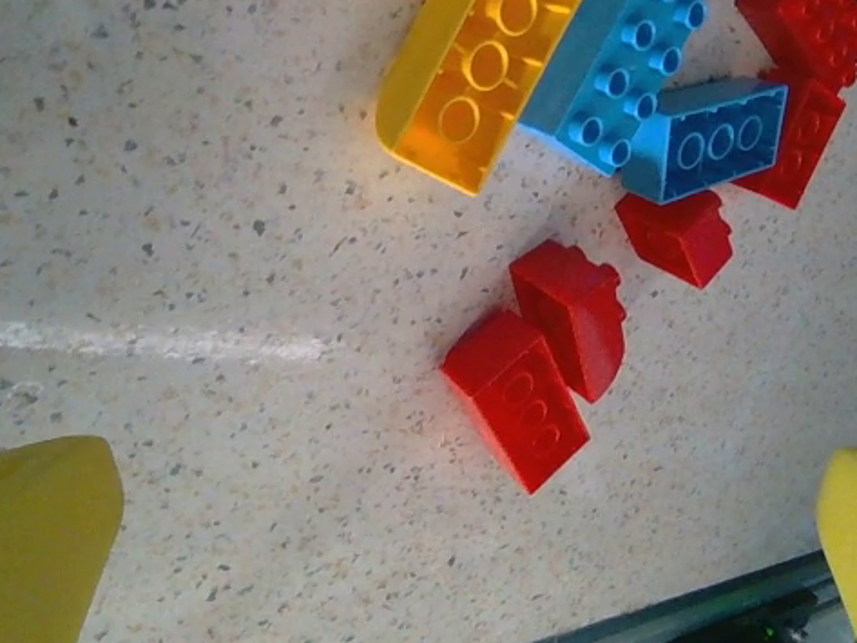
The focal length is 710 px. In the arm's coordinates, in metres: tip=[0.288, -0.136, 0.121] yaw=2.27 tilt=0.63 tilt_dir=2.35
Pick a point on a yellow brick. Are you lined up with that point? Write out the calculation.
Yellow brick: at (475, 57)
Going straight down, the gripper lands at: (209, 211)
Error right in the image ≈ 0.067 m
Error up in the image ≈ 0.033 m
Image right, in the arm's axes = (cos(yaw), sin(yaw)) = (cos(2.27), sin(2.27)) = (-0.644, 0.765)
Image up, in the arm's axes = (-sin(yaw), cos(yaw)) = (-0.765, -0.644)
Move = error right * image right + error up * image up = 0.067 * (-0.644, 0.765) + 0.033 * (-0.765, -0.644) = (-0.068, 0.030) m
Target = tip + move = (0.288, -0.136) + (-0.068, 0.030) = (0.220, -0.106) m
Length of the move = sqrt((-0.068)^2 + 0.030^2) = 0.074 m
Lined up (within 0.02 m)? 0.074 >= 0.02, so no
